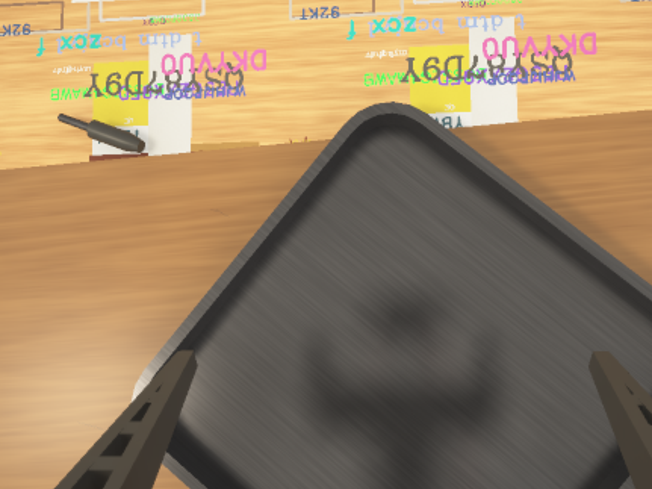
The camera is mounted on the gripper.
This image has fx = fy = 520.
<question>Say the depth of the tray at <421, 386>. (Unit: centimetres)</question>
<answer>22.6</answer>
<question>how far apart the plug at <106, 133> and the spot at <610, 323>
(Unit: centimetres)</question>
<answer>24.5</answer>
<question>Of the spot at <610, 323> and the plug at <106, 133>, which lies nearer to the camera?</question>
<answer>spot at <610, 323></answer>
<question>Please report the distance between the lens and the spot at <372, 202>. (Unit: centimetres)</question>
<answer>24.0</answer>
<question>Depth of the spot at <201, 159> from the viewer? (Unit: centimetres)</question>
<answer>25.9</answer>
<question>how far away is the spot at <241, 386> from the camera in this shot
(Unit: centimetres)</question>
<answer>23.8</answer>
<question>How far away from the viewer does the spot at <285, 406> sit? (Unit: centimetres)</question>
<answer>23.4</answer>
